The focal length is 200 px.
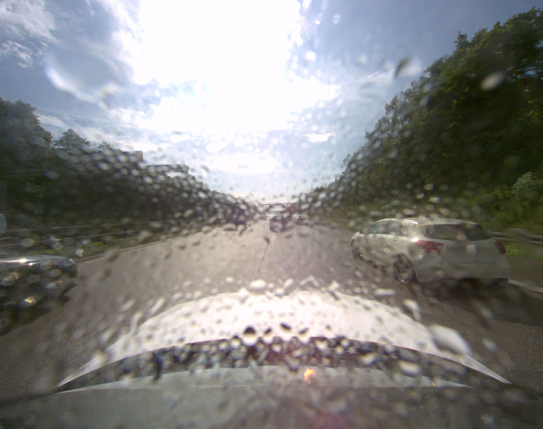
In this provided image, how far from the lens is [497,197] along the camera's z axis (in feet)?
39.7

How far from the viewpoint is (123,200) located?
159ft

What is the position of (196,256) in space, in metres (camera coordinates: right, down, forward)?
(-3.02, 1.62, 7.78)

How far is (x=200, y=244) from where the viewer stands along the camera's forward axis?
1076 cm

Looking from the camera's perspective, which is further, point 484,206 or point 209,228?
point 209,228

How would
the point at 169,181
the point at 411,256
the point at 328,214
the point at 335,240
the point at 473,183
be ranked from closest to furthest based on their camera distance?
the point at 411,256, the point at 335,240, the point at 473,183, the point at 328,214, the point at 169,181

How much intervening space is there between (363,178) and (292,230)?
1825cm

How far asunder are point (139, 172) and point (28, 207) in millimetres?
22862

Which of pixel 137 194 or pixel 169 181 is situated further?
pixel 169 181

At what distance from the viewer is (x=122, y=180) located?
2169 cm

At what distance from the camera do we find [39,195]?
90.9 feet

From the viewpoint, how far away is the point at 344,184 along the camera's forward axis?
167 ft

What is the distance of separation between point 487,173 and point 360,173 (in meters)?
26.9

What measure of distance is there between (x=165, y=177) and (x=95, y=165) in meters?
45.9

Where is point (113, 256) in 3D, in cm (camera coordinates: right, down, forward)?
(-609, 160, 762)

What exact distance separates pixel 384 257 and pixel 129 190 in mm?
56795

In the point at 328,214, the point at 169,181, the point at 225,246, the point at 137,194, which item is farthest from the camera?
the point at 169,181

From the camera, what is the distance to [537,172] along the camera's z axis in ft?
39.4

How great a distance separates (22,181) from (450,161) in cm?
4643

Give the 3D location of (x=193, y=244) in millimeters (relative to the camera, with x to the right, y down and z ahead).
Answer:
(-4304, 1612, 10718)

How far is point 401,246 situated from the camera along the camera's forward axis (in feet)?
14.3

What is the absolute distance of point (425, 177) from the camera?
2003 cm

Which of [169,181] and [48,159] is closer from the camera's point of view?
[48,159]
